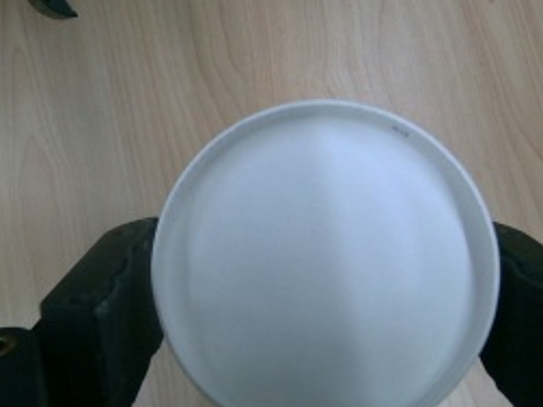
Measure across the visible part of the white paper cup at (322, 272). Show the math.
True size ≈ 5.7 cm
Endpoints: (154, 272), (498, 272)
Size in the image = 498 − 154 = 344 px
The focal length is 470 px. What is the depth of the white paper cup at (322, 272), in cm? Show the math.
Depth = focal length × true size ÷ size in the image = 470 × 5.7 ÷ 344 = 7.8 cm
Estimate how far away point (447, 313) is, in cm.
7.8
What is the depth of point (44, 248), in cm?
26.9
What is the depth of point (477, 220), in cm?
7.8
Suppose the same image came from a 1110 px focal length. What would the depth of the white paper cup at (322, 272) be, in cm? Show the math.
Depth = focal length × true size ÷ size in the image = 1110 × 5.7 ÷ 344 = 18.4 cm
